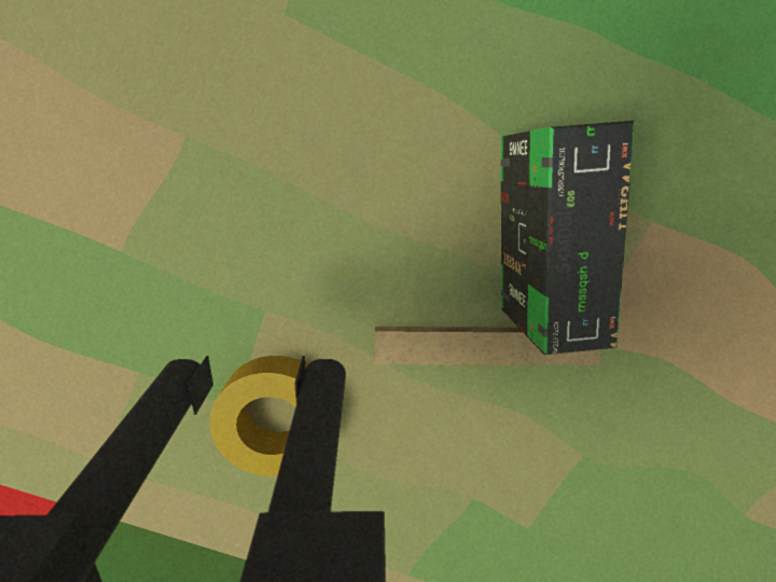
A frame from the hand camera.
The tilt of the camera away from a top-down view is 17°.
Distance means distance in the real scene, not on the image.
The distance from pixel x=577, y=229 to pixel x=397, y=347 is 10.0cm.
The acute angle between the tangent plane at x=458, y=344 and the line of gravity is 90°.
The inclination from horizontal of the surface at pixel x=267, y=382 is 0°.
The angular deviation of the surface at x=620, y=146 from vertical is 90°.
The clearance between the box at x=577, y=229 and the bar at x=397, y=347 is 1.0cm.
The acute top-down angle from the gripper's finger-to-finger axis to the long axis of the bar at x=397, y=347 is 1°.
